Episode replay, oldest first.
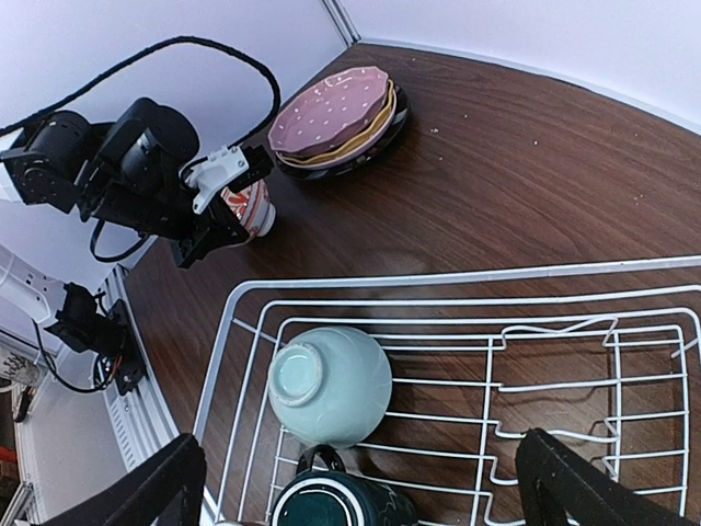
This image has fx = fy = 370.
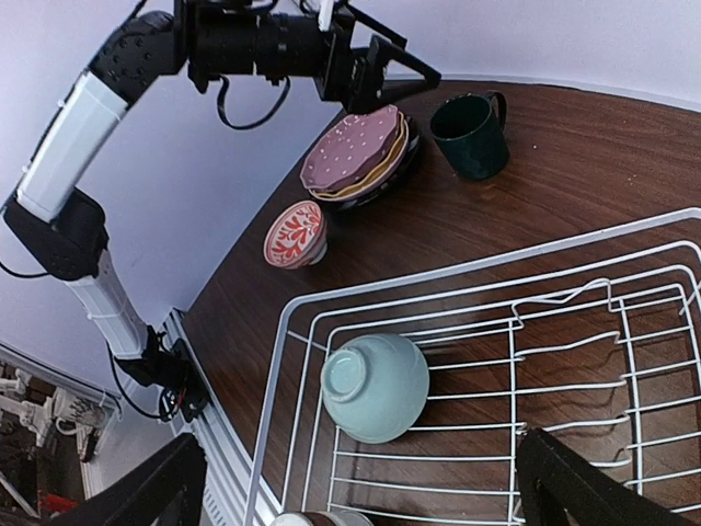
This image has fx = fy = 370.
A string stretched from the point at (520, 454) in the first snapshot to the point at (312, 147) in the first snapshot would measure forty-three centimetres.
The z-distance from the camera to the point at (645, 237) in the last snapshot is thirty centimetres.
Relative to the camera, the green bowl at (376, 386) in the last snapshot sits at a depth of thirty-two centimetres.
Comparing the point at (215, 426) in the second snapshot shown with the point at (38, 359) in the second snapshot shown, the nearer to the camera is the point at (215, 426) in the second snapshot shown.
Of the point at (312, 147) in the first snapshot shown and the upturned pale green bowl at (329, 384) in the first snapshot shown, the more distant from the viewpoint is the point at (312, 147) in the first snapshot shown.
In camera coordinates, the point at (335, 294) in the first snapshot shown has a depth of forty-two centimetres.
